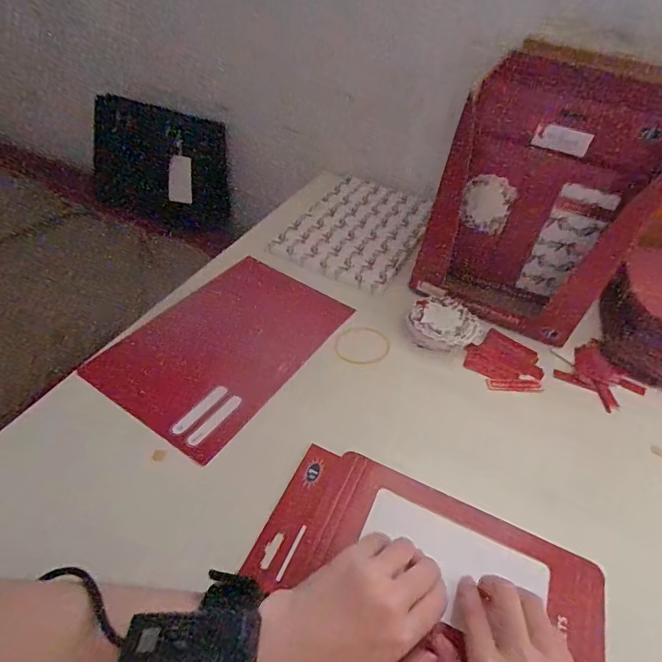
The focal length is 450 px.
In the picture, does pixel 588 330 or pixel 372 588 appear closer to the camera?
pixel 372 588

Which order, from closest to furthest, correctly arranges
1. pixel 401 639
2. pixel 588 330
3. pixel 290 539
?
pixel 401 639, pixel 290 539, pixel 588 330

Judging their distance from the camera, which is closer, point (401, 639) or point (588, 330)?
point (401, 639)

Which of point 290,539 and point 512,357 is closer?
point 290,539

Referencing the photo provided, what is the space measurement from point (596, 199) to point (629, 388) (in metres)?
0.215

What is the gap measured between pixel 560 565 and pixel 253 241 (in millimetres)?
504

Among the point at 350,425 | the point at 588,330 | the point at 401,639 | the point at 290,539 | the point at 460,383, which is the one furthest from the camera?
the point at 588,330

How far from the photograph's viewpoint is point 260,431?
42.7 cm

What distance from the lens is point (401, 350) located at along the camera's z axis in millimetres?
513

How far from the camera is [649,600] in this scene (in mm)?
351

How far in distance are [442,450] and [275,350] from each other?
0.204 m

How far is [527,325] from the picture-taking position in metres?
0.559

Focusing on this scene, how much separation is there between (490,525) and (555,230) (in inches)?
13.29

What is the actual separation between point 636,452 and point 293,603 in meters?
0.372

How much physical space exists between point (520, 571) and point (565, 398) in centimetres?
20.4

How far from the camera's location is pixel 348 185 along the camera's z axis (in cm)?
77.8

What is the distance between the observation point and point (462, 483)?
42.6cm

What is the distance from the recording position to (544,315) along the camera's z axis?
0.550 metres

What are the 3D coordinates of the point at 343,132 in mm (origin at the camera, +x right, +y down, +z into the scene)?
(21, -346, 788)

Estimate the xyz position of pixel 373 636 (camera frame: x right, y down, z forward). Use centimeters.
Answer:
(2.6, 18.7, 27.7)

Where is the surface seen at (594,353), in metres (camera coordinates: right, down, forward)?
(0.314, 0.027, 0.539)

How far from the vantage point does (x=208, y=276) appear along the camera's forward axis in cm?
57.8

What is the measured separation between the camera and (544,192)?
519mm
